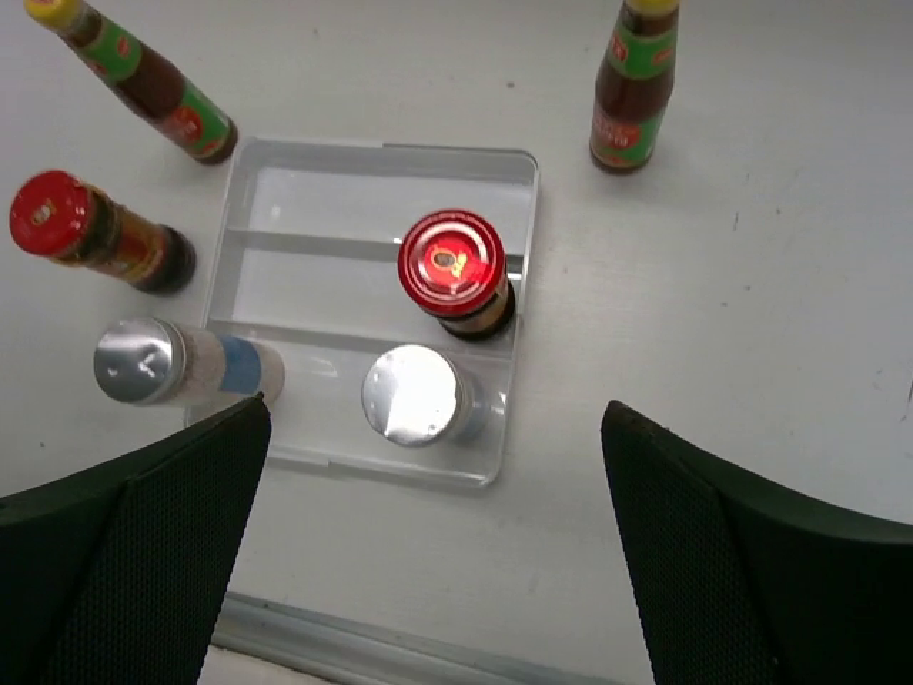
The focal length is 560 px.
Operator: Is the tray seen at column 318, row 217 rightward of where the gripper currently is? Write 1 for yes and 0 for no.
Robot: 0
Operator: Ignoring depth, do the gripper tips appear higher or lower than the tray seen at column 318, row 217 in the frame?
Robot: In the frame, the gripper tips appear lower than the tray seen at column 318, row 217.
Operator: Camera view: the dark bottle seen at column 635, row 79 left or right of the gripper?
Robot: For the dark bottle seen at column 635, row 79, it's right.
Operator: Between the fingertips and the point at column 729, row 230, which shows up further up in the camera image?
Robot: The point at column 729, row 230 is further up in the camera image.
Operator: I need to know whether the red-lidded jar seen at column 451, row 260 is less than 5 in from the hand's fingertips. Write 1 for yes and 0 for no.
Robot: 0
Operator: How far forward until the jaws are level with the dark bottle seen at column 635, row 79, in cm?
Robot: 27.8 cm forward.
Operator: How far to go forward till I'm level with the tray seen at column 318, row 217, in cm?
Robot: About 33.2 cm along the axis.
